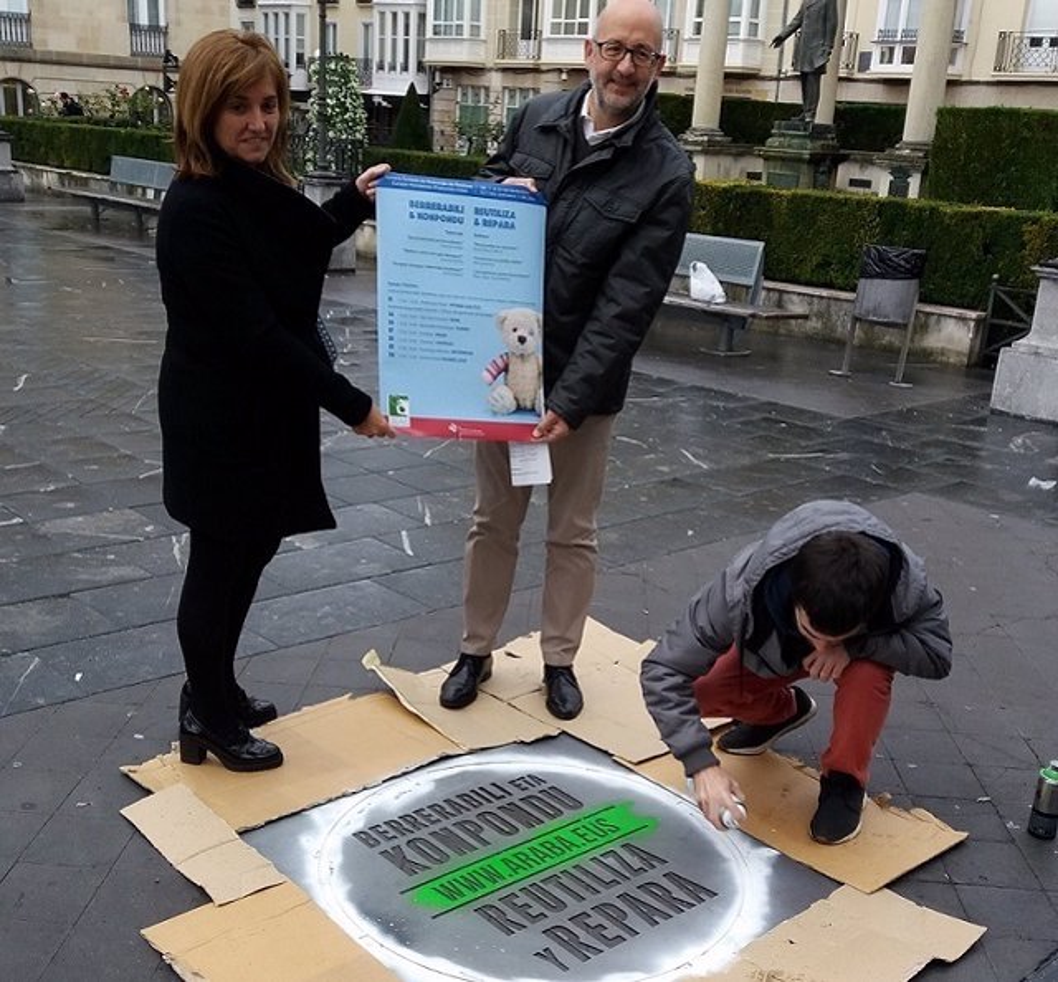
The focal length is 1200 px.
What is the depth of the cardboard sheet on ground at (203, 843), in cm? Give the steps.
Edges: (145, 797), (254, 893)
Real span ≈ 34.4 cm
Apparent span = √((254 - 145)² + (893 - 797)²) = 145 px
Depth = focal length · real span / apparent span = 1200 · 34.4 / 145 = 284.7 cm
